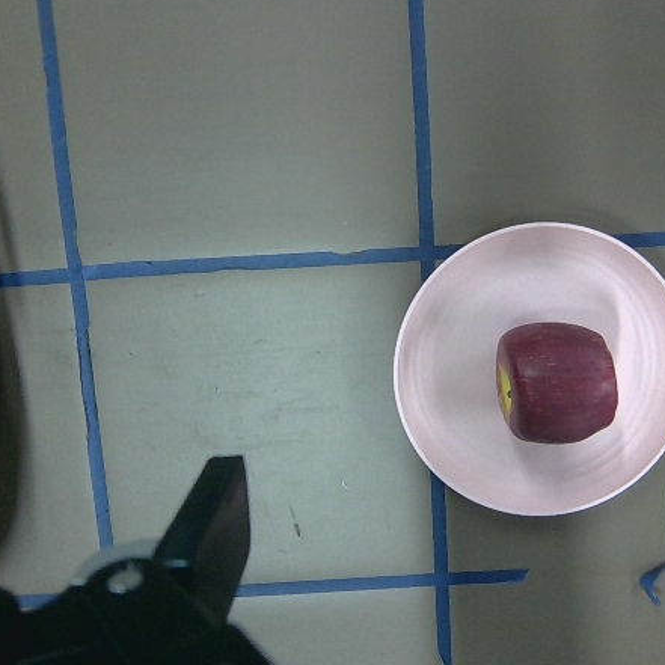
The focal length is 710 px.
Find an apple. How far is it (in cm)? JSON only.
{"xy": [554, 367], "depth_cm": 41.1}
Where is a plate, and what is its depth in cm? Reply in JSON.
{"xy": [537, 272], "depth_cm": 47.6}
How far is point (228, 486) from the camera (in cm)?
12.9
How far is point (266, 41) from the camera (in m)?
0.46
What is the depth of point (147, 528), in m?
0.50
